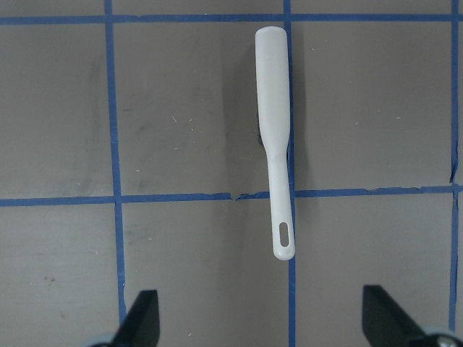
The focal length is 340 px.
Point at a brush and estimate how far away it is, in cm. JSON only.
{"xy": [275, 160], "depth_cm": 40.3}
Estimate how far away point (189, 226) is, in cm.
46.2
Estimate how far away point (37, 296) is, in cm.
45.9
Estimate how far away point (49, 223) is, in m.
0.452
